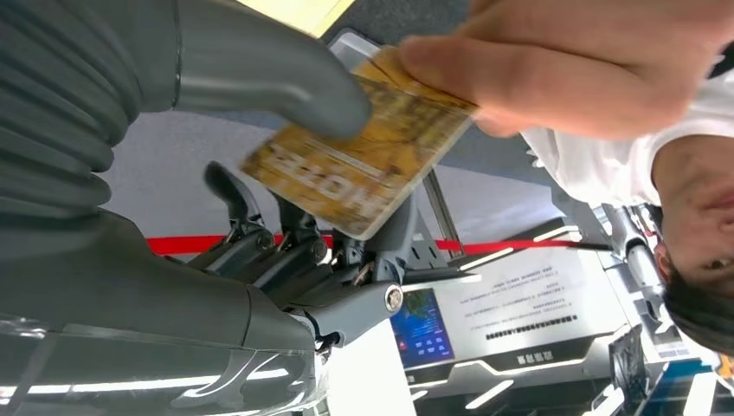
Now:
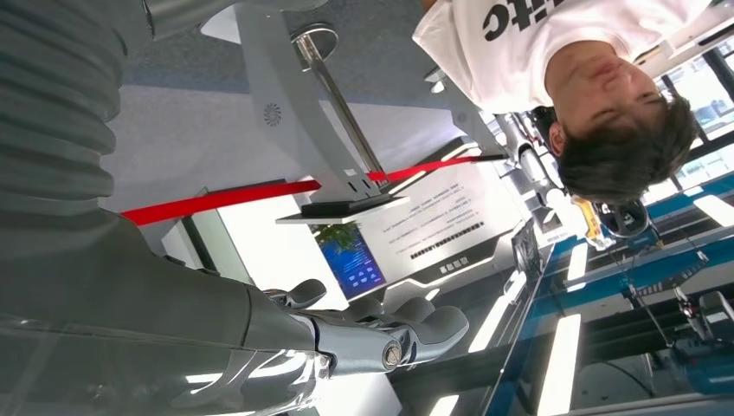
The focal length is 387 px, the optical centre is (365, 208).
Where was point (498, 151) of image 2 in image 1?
[603, 240]
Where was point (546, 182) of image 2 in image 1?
[660, 290]
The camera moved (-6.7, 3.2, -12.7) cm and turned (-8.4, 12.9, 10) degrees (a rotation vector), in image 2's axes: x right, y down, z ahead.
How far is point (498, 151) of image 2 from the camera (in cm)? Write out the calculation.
Match in image 1: (603, 240)
Lens distortion: small
Corrected for the turn = (603, 240) rotated by (8.4, -12.9, -10) degrees = (494, 152)
Disparity in x = 494 - 498 = -4 px, too small to triangulate
Estimated depth ≈ 327.4 cm
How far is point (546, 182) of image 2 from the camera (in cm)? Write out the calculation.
Match in image 1: (660, 290)
Lens distortion: small
Corrected for the turn = (660, 290) rotated by (8.4, -12.9, -10) degrees = (542, 187)
Disparity in y = 187 - 182 = 5 px, too small to triangulate
Estimated depth ≈ 178.3 cm
